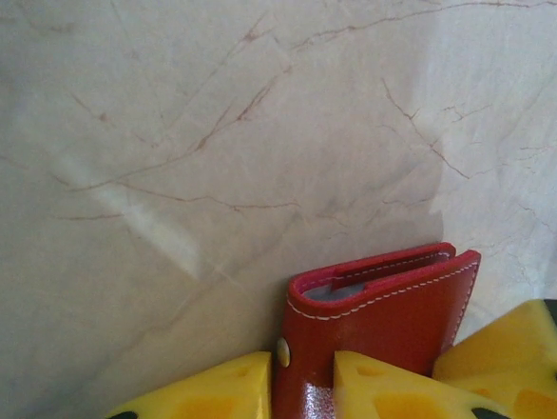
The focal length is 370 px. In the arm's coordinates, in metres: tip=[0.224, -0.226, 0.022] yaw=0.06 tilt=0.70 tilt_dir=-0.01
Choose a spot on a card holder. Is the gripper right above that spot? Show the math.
Card holder: at (390, 314)
Spot straight below the gripper: (301, 371)
Gap right in the image ≈ 0.024 m
Gap up in the image ≈ 0.010 m
Image right, in the arm's axes = (cos(yaw), sin(yaw)) = (cos(0.06), sin(0.06)) = (0.998, 0.060)
Image up, in the arm's axes = (-sin(yaw), cos(yaw)) = (-0.060, 0.998)
Move = gap right × image right + gap up × image up = 0.024 × (0.998, 0.060) + 0.010 × (-0.060, 0.998) = (0.023, 0.011) m
New position = tip + move = (0.224, -0.226) + (0.023, 0.011) = (0.247, -0.215) m
Distance to move = √(0.023² + 0.011²) = 0.025 m
Lined up (within 0.02 m)? 0.025 ≥ 0.02, so no
